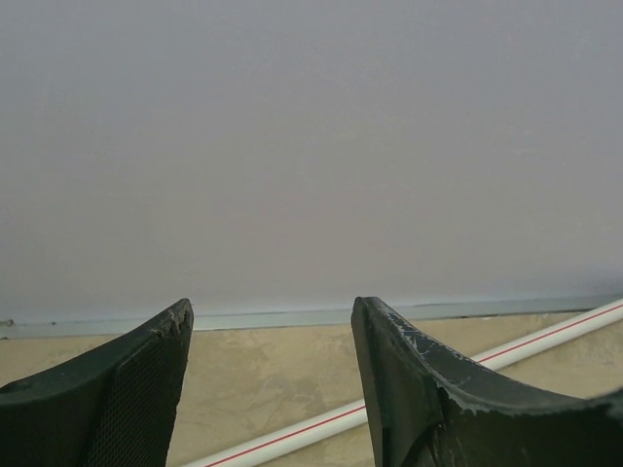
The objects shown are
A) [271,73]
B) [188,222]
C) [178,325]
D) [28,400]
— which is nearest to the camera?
[28,400]

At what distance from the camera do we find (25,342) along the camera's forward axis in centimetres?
53.8

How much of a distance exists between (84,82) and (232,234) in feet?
0.71

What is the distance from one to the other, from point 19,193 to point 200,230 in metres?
0.18

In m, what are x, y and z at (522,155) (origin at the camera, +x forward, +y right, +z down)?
(0.448, 0.224, -0.083)

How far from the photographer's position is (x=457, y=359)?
0.302 feet

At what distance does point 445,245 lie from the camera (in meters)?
0.54

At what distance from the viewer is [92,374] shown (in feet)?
0.26

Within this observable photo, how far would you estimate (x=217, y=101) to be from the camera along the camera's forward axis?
1.222ft

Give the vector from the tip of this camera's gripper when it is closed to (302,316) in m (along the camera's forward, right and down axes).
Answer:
(0.441, -0.003, 0.091)

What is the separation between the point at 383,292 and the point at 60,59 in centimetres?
46.0

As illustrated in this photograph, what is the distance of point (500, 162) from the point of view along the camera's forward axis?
0.45 meters

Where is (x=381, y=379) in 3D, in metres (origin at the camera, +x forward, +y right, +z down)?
(0.123, 0.020, 0.043)

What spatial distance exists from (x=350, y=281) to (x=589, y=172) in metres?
0.31

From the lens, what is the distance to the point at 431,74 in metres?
0.37

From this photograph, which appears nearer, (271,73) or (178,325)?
(178,325)

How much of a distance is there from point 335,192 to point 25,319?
1.531 feet

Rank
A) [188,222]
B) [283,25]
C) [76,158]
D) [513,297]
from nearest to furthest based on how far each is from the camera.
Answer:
[283,25]
[76,158]
[188,222]
[513,297]

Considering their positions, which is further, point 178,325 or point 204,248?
point 204,248

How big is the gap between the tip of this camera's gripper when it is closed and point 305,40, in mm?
265

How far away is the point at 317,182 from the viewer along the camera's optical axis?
1.471 ft

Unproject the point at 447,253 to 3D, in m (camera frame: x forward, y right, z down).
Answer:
(0.550, 0.177, 0.026)

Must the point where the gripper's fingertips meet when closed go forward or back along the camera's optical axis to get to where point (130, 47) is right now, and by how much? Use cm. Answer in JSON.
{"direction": "forward", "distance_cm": 18.5}

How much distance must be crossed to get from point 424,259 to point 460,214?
0.08 m

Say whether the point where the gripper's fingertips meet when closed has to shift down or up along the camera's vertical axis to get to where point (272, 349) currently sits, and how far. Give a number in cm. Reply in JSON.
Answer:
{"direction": "down", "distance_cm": 12.7}

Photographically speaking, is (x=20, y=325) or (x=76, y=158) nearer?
(x=76, y=158)

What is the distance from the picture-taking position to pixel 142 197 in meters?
0.44
